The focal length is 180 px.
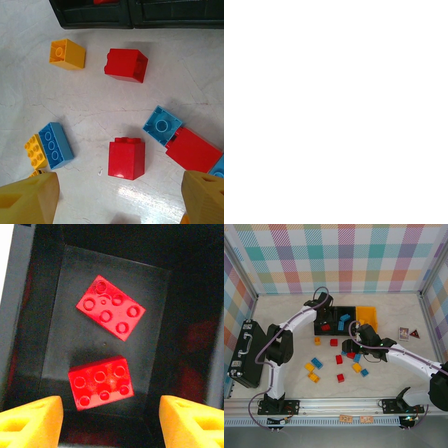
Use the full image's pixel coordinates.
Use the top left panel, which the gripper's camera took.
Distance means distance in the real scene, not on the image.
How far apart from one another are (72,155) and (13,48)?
275mm

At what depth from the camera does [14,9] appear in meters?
0.401

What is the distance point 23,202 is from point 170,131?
156 mm

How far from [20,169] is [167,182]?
0.900 ft

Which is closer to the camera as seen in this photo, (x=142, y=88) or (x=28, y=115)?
(x=142, y=88)

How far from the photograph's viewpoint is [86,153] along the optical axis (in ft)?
0.873

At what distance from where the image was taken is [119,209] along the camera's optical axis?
0.232 meters

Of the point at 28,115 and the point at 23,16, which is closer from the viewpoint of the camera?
the point at 28,115

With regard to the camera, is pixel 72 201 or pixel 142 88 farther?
pixel 72 201

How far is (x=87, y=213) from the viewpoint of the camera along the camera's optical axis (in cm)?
25.6

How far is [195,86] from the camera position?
0.644ft

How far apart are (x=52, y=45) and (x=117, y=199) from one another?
22.8cm

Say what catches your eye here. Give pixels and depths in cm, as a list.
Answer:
- red lego (126, 158): 19.7 cm

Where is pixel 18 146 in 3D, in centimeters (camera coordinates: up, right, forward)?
(-6.7, -18.0, 35.3)

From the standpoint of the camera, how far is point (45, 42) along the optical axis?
0.337m

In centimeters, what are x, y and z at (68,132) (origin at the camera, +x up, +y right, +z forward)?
(-3.2, -6.8, 28.8)

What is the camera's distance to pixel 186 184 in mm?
88

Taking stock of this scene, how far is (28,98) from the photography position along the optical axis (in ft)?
1.144
